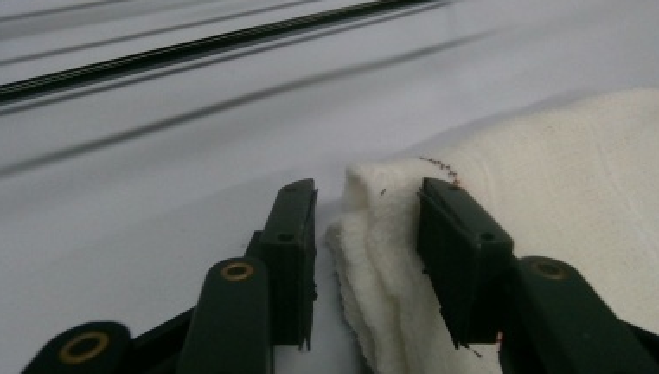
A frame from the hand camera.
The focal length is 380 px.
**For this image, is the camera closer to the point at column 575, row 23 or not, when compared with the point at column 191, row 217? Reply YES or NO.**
NO

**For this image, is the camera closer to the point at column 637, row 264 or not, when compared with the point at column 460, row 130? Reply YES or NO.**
YES

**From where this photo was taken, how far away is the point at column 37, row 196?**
103 millimetres

